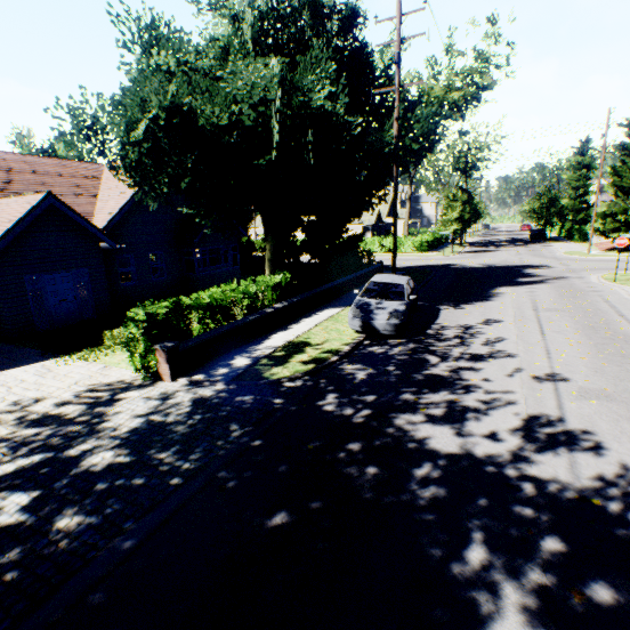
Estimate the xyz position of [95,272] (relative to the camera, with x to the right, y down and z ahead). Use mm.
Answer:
(-9926, -1910, 16221)

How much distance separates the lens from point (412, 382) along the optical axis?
871 cm

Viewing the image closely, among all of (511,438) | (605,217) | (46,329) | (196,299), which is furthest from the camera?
(605,217)

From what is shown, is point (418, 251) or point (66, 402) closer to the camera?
point (66, 402)

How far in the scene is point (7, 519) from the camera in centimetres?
481

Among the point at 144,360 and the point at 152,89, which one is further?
the point at 152,89

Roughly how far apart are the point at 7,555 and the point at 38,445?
2.77m

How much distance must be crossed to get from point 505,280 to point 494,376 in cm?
1520

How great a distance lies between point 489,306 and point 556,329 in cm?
362

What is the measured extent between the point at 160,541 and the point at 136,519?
0.58m

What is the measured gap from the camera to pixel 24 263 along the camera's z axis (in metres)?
13.7

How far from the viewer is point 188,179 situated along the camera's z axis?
12837 mm

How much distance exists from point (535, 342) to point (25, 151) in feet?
299

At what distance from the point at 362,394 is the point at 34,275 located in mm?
13787

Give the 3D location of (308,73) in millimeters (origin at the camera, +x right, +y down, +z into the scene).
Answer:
(-247, -8777, 13341)

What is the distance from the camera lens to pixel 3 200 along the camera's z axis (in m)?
15.0

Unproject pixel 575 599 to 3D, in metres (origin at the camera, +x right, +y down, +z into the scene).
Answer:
(2.61, 2.86, 3.72)

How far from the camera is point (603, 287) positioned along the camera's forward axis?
1891cm

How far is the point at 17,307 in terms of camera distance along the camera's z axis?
13.6m

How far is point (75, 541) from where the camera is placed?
4.47m

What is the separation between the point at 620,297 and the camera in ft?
54.3

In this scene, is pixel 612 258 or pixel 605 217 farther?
pixel 605 217

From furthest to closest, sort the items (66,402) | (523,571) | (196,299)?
1. (196,299)
2. (66,402)
3. (523,571)
